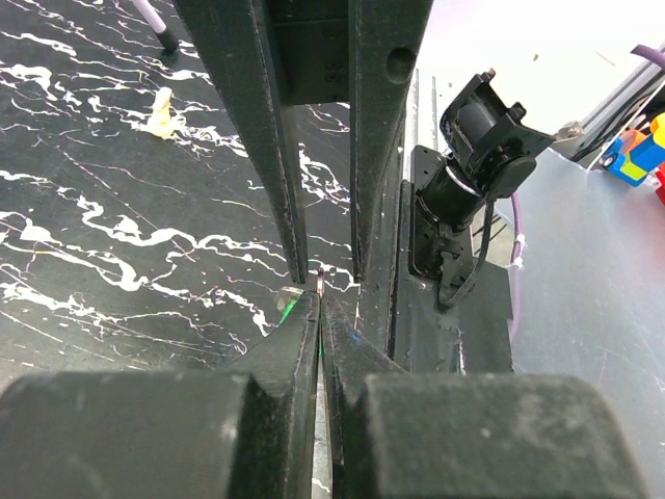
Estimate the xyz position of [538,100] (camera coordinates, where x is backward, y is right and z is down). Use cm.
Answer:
(-31.8, 16.9, -12.0)

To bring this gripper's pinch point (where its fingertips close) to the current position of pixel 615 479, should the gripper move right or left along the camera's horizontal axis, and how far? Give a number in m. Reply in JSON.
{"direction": "right", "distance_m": 0.023}

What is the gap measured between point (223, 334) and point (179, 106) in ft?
0.837

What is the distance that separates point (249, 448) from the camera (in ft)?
0.109

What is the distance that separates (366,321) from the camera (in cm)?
35.4

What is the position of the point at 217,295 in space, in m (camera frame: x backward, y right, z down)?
(-0.316, -0.083, 0.033)

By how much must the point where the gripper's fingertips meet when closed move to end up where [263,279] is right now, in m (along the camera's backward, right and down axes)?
(-0.188, -0.049, 0.004)

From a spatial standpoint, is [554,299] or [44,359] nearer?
[44,359]

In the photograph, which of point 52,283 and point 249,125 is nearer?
point 249,125

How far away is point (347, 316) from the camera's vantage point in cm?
34.4

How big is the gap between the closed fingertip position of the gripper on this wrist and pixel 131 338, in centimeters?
18.7

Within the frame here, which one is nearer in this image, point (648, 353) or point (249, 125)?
point (249, 125)

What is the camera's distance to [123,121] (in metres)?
0.385

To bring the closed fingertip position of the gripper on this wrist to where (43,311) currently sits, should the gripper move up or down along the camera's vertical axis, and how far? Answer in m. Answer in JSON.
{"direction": "down", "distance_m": 0.021}

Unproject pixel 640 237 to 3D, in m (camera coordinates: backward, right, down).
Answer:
(-0.576, 0.452, -0.022)

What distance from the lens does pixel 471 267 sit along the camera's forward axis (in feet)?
1.375

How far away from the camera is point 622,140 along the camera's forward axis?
63.6 centimetres

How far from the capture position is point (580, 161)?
64.3 centimetres

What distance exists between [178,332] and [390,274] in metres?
0.201

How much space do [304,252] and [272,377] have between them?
0.279ft

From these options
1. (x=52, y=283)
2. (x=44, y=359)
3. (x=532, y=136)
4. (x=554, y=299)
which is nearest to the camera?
(x=44, y=359)

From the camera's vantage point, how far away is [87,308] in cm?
27.9

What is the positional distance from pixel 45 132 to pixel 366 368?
0.389 metres

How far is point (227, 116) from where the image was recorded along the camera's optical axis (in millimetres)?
434

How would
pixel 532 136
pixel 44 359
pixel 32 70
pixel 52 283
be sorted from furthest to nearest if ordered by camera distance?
pixel 32 70, pixel 532 136, pixel 52 283, pixel 44 359

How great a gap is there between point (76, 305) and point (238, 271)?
117 mm

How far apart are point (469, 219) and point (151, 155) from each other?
325 mm
